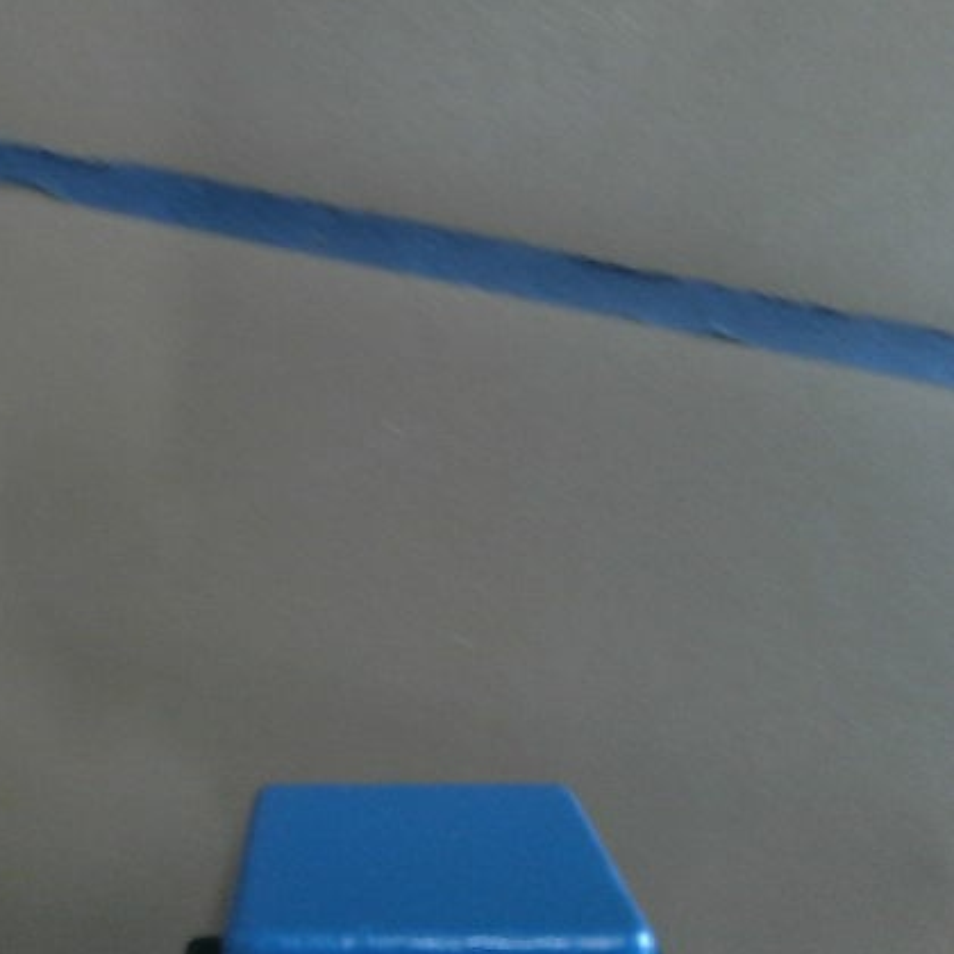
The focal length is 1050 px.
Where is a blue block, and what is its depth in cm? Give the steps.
Pixel: (364, 877)
Edge pixels: (239, 880), (621, 880)
Apparent span = 621 − 239 = 382 px
True span ≈ 4.7 cm
Depth = focal length × true span / apparent span = 1050 × 4.7 / 382 = 12.9 cm
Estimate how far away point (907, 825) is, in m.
0.193
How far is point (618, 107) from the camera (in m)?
0.196
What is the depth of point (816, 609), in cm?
19.4
